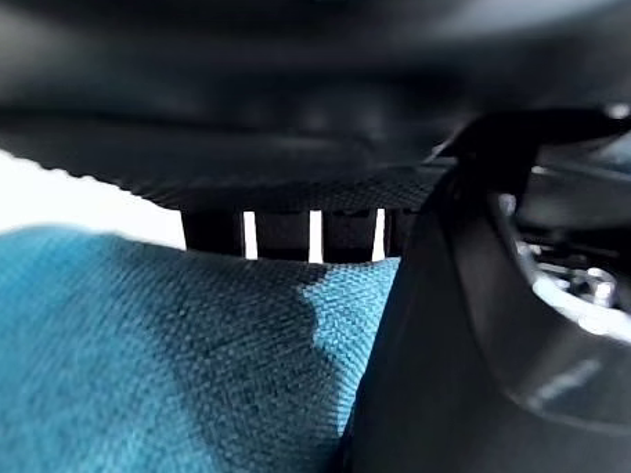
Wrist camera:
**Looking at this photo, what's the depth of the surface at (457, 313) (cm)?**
6.7

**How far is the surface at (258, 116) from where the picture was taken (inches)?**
2.5

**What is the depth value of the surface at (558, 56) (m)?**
0.053

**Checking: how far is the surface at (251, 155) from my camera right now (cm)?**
6.9

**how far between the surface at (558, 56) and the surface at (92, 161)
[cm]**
7.1

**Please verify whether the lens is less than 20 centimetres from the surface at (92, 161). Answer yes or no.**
Yes.

